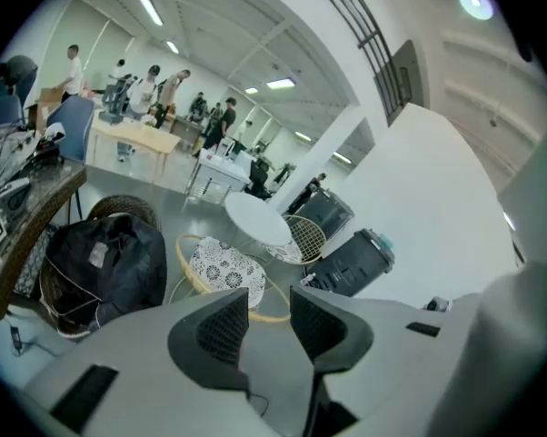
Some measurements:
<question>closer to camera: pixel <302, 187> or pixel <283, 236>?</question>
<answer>pixel <283, 236></answer>
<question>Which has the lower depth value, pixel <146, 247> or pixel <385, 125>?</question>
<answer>pixel <146, 247></answer>
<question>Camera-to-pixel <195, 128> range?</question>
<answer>2.98m</answer>
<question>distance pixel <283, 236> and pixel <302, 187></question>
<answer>1.48m</answer>
